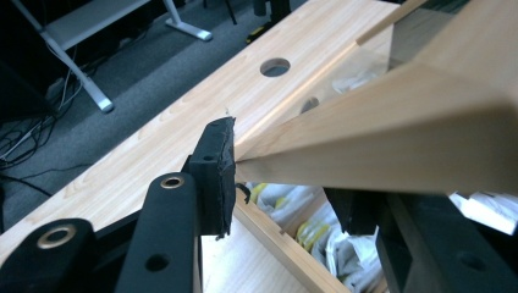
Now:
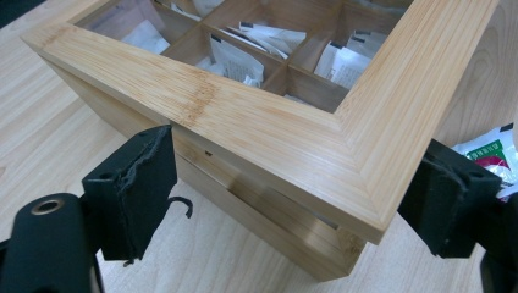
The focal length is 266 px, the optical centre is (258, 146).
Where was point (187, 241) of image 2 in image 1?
out of view
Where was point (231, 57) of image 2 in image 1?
hidden
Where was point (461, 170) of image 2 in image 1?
on the gripper
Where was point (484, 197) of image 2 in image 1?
on the gripper
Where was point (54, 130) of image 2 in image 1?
hidden
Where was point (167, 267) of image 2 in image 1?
out of view
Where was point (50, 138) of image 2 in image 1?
hidden
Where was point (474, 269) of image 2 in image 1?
out of view
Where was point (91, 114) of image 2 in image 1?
hidden
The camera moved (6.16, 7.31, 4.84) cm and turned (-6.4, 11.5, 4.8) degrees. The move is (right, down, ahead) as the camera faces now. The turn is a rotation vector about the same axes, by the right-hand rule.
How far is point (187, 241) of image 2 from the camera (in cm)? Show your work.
In image 1: out of view, so can't triangulate
Estimated depth ≈ 18.3 cm
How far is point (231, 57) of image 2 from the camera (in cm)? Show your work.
In image 1: hidden, so can't triangulate
Estimated depth ≈ 17.6 cm
